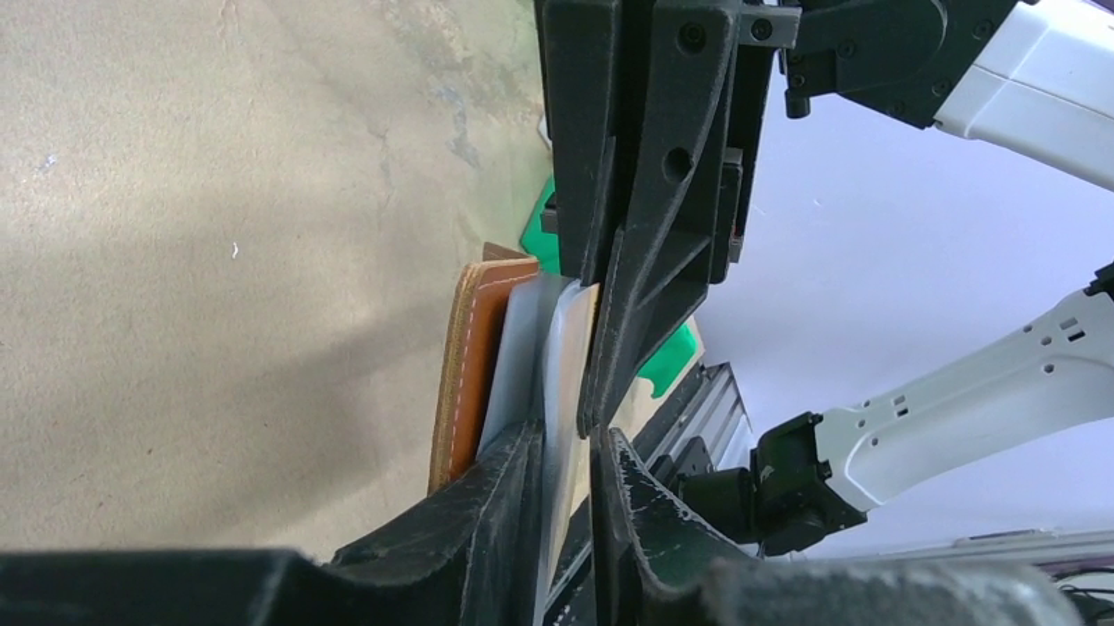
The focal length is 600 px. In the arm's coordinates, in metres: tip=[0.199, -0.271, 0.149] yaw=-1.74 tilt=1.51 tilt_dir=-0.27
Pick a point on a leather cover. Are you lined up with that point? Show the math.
Leather cover: pixel (488, 278)
Spot straight below the gripper: (239, 527)
Gap right in the image ≈ -0.040 m, after correcting for the viewing angle (in raw pixels, the point is right of the landing spot)
Gap up in the image ≈ 0.019 m
Image right, in the arm's axes = (cos(yaw), sin(yaw)) = (cos(-1.74), sin(-1.74)) = (-0.168, -0.986)
Image up, in the arm's axes = (-sin(yaw), cos(yaw)) = (0.986, -0.168)
Move = gap right · image right + gap up · image up = -0.040 · (-0.168, -0.986) + 0.019 · (0.986, -0.168) = (0.025, 0.036) m
New position = tip + move = (0.199, -0.271) + (0.025, 0.036) = (0.224, -0.235) m
Distance to move = √(0.025² + 0.036²) = 0.044 m
Lined up (within 0.02 m)? 0.044 ≥ 0.02, so no
